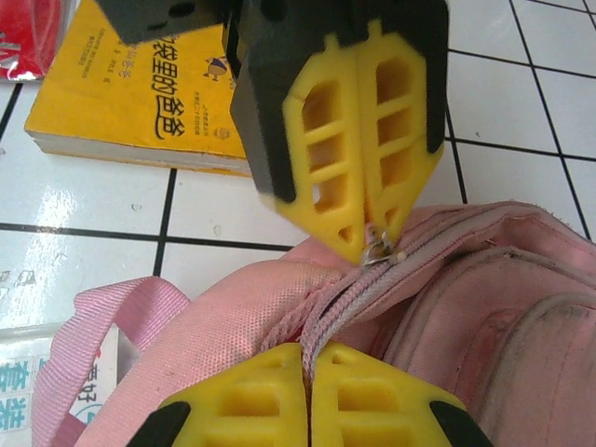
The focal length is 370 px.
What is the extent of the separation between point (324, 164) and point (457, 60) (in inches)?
11.40

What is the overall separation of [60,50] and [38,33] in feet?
0.104

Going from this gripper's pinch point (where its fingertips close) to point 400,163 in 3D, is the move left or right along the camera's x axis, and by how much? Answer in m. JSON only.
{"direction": "right", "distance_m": 0.029}

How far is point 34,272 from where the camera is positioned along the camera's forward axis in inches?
7.39

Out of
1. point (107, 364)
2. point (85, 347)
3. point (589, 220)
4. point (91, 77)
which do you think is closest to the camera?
point (85, 347)

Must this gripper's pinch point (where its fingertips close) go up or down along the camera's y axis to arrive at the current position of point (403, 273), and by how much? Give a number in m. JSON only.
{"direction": "up", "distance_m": 0.021}

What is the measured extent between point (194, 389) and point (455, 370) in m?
0.106

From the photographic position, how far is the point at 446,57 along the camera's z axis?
0.095m

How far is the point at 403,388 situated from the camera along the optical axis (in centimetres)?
6.7

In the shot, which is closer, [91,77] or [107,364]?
[107,364]

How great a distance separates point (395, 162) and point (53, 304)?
17.9cm

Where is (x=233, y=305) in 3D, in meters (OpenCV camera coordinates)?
(-0.018, 0.022, 0.104)

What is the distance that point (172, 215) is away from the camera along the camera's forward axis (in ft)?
0.705

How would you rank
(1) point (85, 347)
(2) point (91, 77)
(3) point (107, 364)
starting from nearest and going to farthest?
(1) point (85, 347), (3) point (107, 364), (2) point (91, 77)

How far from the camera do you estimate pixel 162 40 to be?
24.6 centimetres

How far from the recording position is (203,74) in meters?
0.241

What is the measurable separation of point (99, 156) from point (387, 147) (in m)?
0.184

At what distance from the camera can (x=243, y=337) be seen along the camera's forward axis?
9.4 centimetres

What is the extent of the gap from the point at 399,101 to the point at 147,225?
0.163m

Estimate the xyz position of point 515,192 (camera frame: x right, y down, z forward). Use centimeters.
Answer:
(16.4, -2.6, 27.5)

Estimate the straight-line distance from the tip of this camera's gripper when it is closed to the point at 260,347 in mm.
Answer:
12

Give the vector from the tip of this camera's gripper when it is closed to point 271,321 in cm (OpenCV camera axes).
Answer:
(-0.9, -0.9, 0.7)

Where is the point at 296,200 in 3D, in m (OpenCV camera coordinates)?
(0.000, -0.007, 0.098)

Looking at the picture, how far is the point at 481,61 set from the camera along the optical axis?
32.8cm

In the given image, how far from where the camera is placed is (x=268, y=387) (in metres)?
0.071

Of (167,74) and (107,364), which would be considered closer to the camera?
(107,364)

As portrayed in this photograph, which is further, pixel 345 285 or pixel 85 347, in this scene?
pixel 85 347
